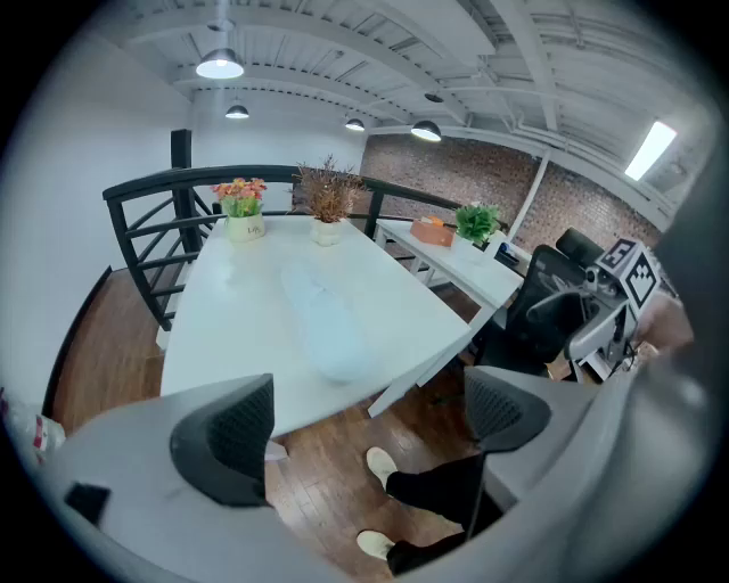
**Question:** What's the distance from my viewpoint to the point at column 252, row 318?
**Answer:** 0.282 m

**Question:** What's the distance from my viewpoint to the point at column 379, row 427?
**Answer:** 0.799 m

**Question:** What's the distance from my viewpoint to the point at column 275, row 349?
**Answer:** 0.250 m

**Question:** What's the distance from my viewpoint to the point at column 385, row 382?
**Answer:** 0.252 m

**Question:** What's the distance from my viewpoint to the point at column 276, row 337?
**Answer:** 0.266 m

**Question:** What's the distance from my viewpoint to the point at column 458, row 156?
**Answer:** 3.122 m

